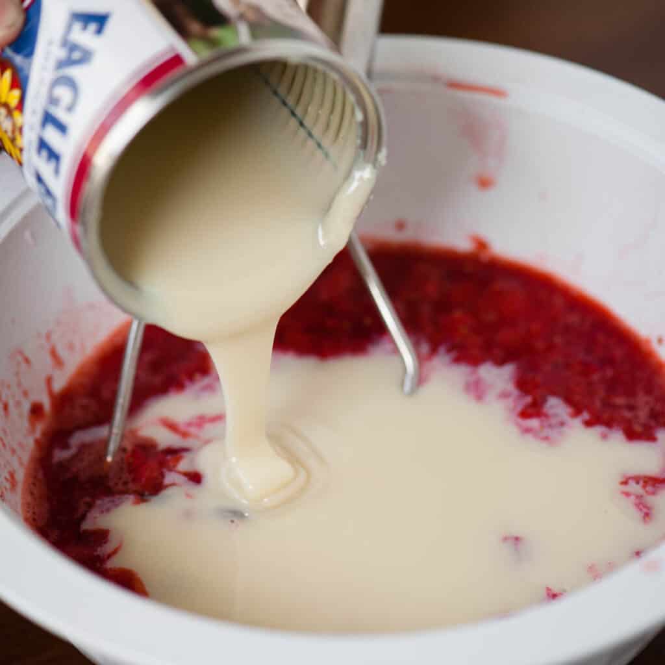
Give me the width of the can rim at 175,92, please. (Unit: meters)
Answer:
0.072 m.
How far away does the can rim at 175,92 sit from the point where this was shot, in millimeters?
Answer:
337 mm.
